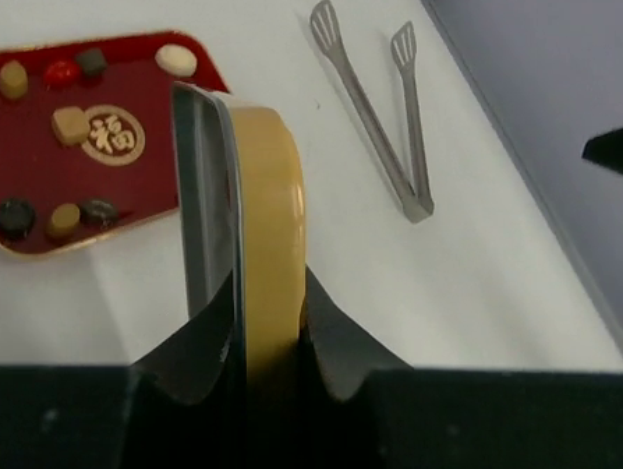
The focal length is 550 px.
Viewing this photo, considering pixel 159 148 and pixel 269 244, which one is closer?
pixel 269 244

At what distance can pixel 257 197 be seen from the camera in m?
0.088

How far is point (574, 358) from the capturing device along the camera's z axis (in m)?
0.647

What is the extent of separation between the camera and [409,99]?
0.659m

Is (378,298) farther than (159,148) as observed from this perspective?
Yes

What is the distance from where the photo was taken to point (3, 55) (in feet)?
1.293

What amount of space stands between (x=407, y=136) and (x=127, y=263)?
37.7cm

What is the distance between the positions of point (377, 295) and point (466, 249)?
152 millimetres

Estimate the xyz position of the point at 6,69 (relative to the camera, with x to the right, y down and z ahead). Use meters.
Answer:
(-0.230, -0.124, 0.392)

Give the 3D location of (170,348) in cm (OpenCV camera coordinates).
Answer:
(-2.3, 1.8, 8.8)

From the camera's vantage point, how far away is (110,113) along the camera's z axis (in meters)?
0.443

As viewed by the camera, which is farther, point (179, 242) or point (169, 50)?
point (169, 50)

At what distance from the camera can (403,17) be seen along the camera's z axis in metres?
0.753

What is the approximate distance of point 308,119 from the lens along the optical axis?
1.869ft

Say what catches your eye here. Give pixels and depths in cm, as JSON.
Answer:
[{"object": "gold bear-printed lid", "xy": [269, 204], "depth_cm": 8.9}]

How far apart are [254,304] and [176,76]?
44.8 cm

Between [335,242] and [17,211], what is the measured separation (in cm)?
27.6

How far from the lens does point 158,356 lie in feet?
0.280
